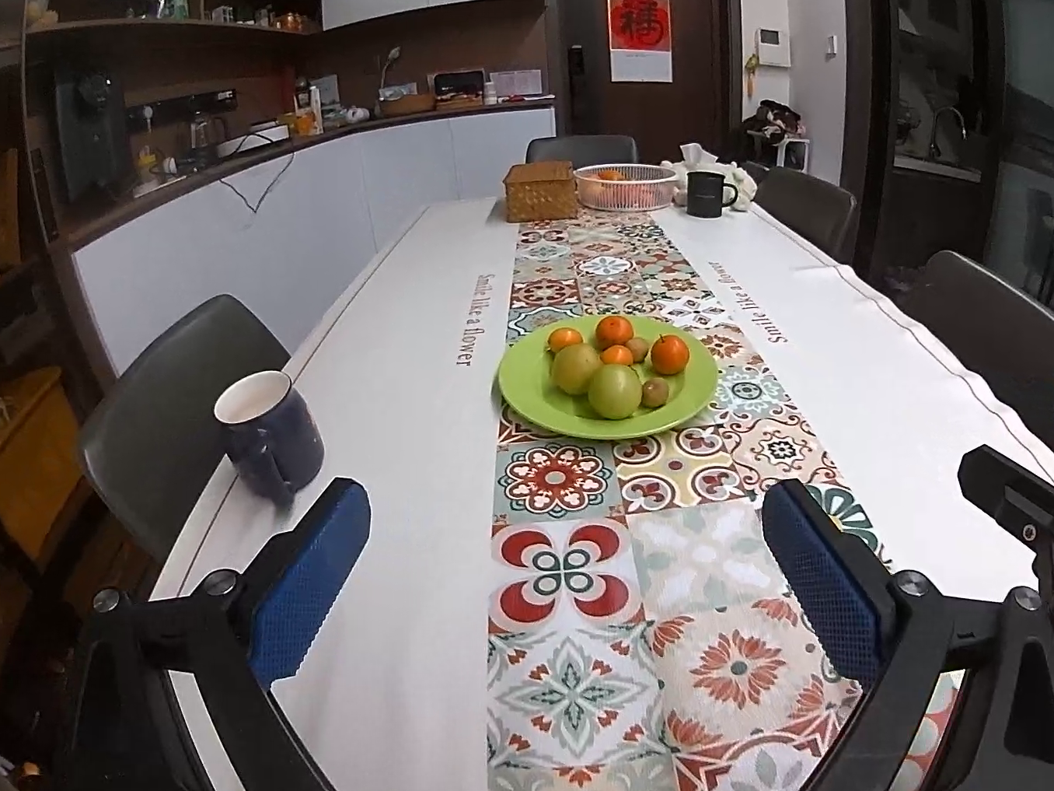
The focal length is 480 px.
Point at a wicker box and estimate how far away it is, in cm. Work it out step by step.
Location: (539, 188)
Opposite edges: (506, 193), (574, 188)
Span in pixels = sqrt((574 - 506)^2 + (193 - 188)^2) = 68 px
Actual span: about 14.9 cm
Distance = focal length * actual span / span in pixels = 480 * 14.9 / 68 = 105.2 cm
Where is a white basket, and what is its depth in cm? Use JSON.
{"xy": [647, 188], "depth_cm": 104.4}
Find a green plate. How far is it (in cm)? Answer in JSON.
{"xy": [525, 384], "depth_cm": 47.1}
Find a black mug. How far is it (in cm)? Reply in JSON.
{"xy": [707, 202], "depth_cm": 100.0}
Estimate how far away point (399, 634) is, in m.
0.253
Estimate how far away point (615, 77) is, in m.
2.203
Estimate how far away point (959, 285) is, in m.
0.503
